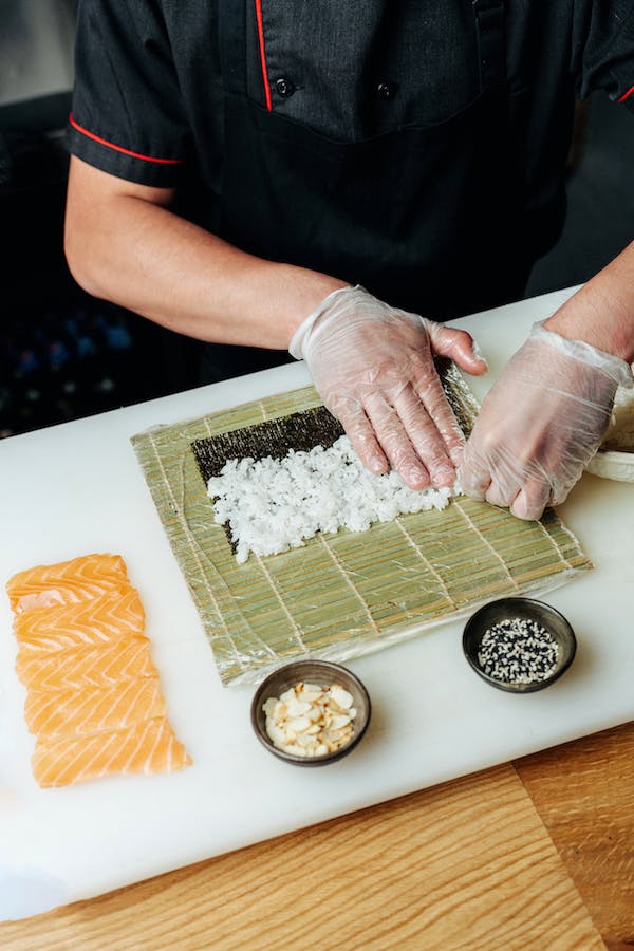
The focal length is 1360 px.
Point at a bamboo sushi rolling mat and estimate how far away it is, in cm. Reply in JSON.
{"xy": [341, 563], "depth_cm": 90.9}
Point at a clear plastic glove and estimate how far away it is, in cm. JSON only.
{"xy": [388, 384], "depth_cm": 98.8}
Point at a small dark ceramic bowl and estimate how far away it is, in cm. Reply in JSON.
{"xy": [322, 679], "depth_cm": 82.8}
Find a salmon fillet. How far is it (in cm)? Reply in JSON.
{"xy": [89, 673], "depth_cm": 85.2}
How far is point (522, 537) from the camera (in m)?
0.924
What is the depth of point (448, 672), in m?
0.858
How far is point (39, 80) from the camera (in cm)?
130.1
